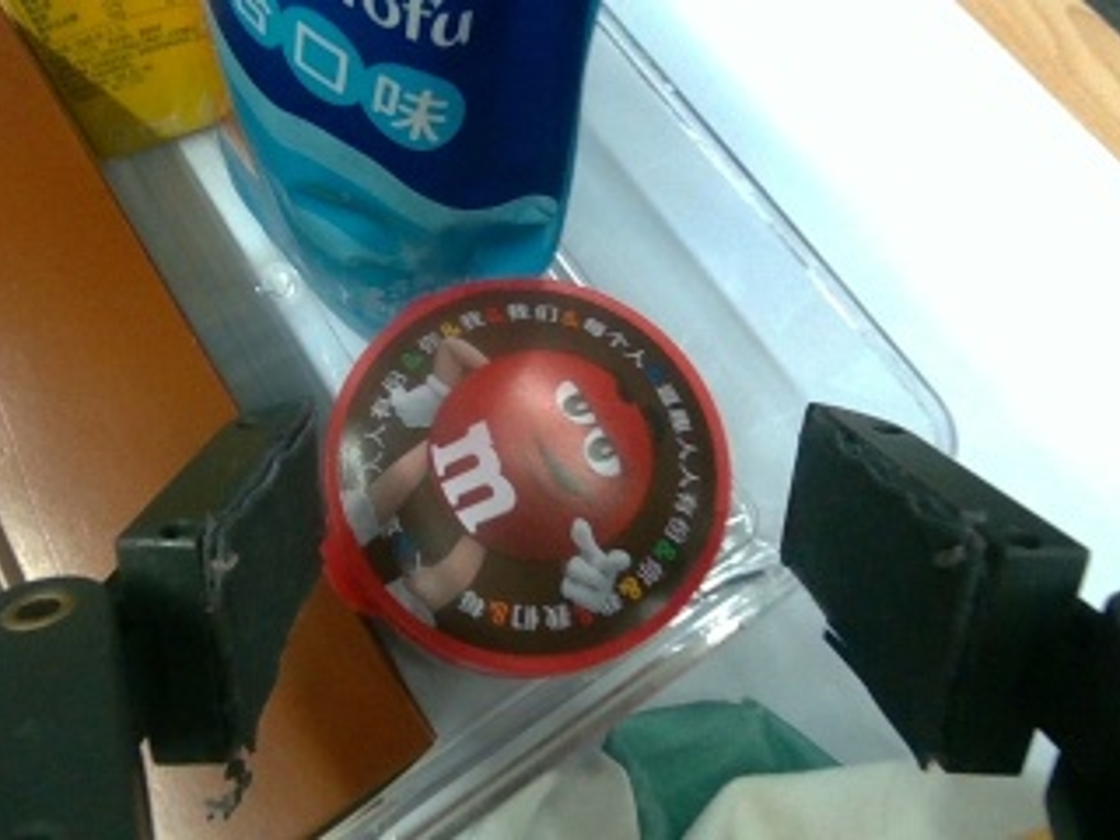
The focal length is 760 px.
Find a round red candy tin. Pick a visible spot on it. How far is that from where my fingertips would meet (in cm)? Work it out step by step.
Where the fingertips would meet: pixel (538, 463), depth ~ 11.2 cm
Round red candy tin: pixel (526, 463), depth ~ 11.8 cm
Ahead = object depth - fingertip depth = 11.8 - 11.2 = 0.6 cm
Right of the fingertips ~ -0.1 cm
Down from the fingertips ~ 0.0 cm
Straight-line distance = sqrt(ahead**2 + right**2 + down**2) = sqrt(0.6**2 + (-0.1)**2 + 0.0**2) = 0.6 cm
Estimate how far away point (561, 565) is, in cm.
11.4
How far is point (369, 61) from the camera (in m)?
0.10
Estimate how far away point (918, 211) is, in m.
0.24
